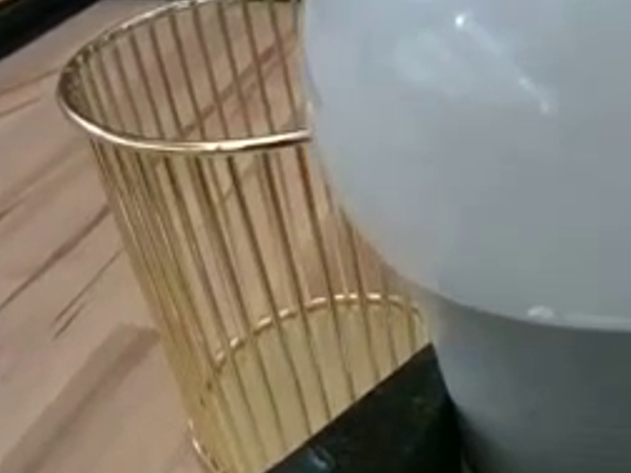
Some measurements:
Point (356,98) sits 0.061 m from the camera.
From the viewpoint, point (219,18) is farther than point (459,113) by approximately 0.139 m.
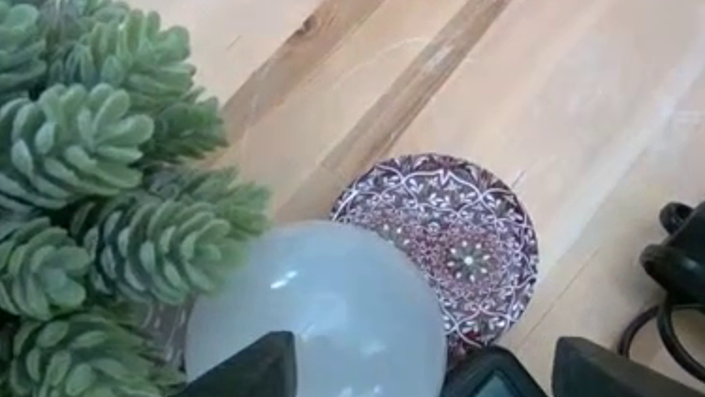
Point (249,113) sits 0.227 m from the camera.
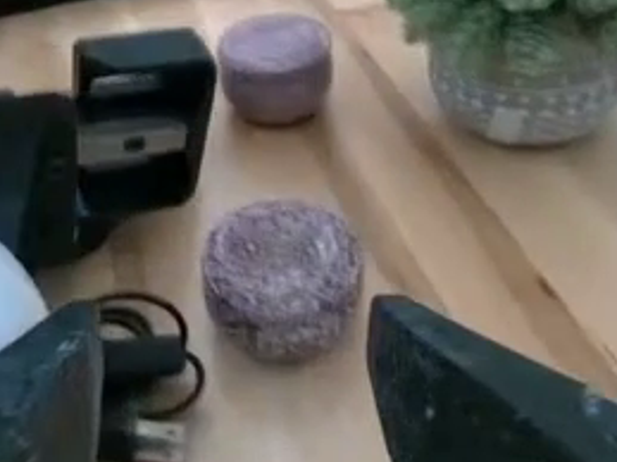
Point (477,377) sits 0.083 m from the camera.
